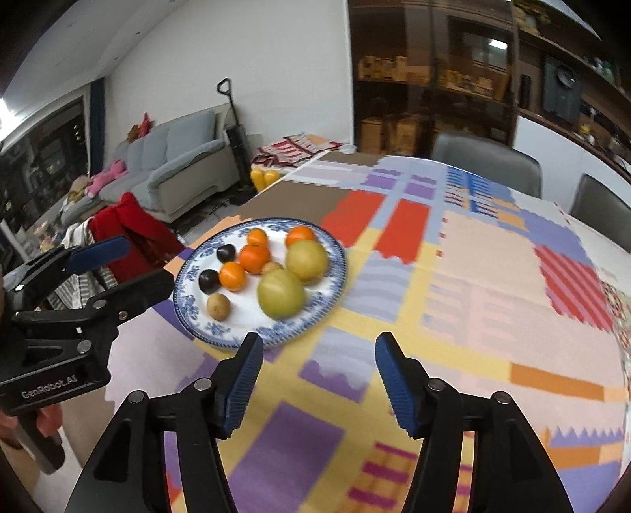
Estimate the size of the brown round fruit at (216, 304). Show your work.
Physical size ≈ 2.9 cm
Opposite edges: (208, 296), (228, 316)
Apparent size = √((228 − 208)² + (316 − 296)²) = 28 px
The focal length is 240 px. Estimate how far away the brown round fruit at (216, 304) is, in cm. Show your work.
Distance from the camera = focal length × physical size / apparent size = 240 × 2.9 / 28 = 24.9 cm
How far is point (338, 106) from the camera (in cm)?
135.7
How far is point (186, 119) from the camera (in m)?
1.77
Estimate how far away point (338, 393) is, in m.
0.19
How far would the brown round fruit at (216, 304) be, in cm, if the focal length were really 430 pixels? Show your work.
Distance from the camera = focal length × physical size / apparent size = 430 × 2.9 / 28 = 44.5 cm
